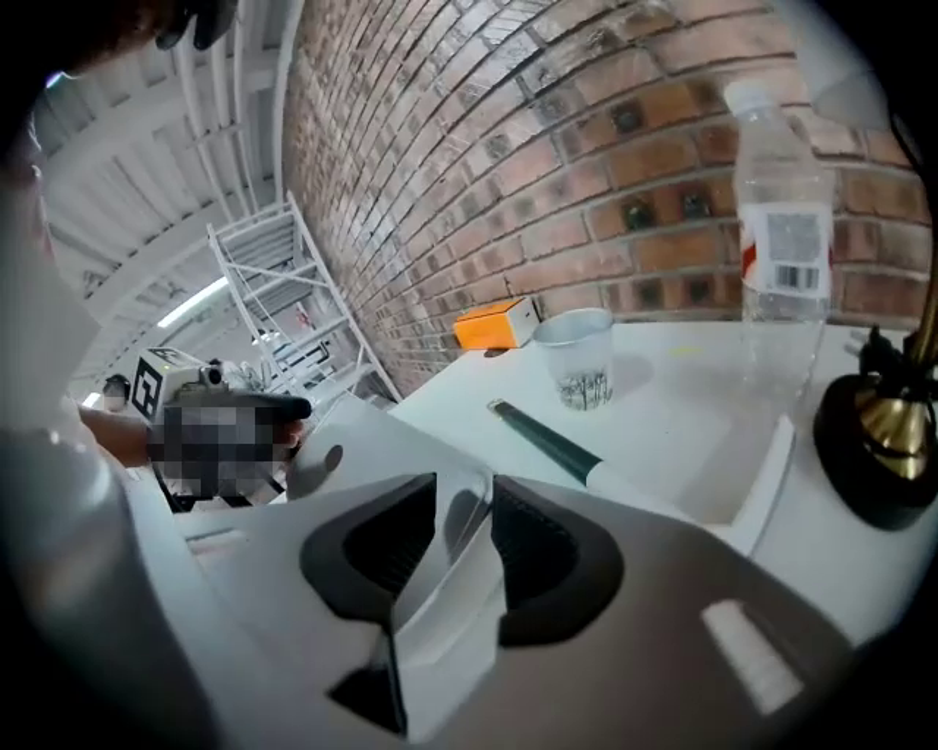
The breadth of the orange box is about 0.081 meters.
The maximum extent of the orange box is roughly 0.180 meters.
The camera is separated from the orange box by 0.401 meters.
